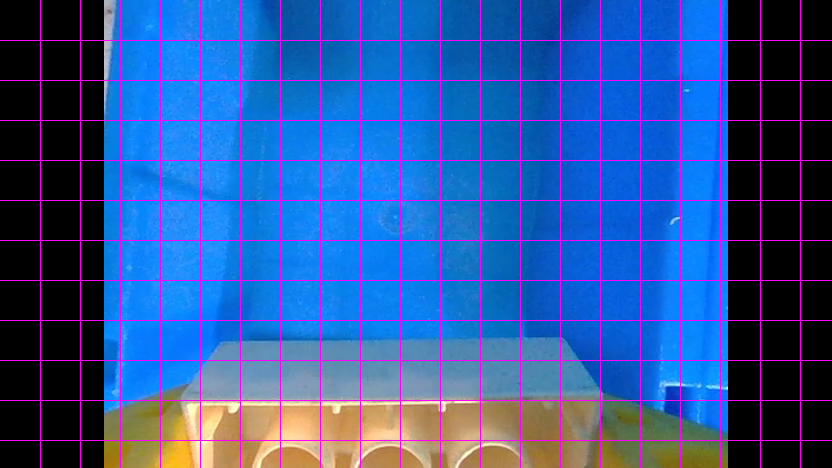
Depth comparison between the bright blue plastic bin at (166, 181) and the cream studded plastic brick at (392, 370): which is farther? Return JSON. {"result": "bright blue plastic bin"}
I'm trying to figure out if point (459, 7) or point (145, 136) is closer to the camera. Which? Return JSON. {"result": "point (145, 136)"}
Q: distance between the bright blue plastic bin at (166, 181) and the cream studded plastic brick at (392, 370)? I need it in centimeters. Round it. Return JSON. {"result_cm": 9}
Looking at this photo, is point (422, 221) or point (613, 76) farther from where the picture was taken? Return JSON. {"result": "point (422, 221)"}
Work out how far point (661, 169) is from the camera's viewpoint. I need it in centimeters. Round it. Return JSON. {"result_cm": 13}
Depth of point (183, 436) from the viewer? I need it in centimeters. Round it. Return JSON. {"result_cm": 7}
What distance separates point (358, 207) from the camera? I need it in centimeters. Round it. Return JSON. {"result_cm": 23}
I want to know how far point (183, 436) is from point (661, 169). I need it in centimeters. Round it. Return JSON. {"result_cm": 13}
